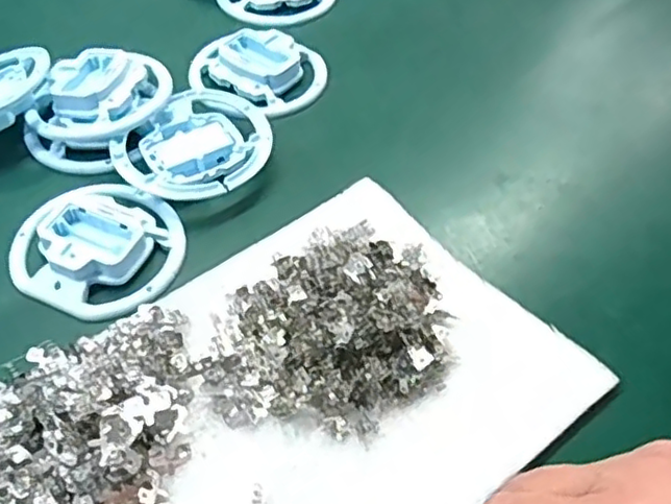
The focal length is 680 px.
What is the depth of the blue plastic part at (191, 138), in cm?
45.8
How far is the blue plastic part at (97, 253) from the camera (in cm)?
41.2
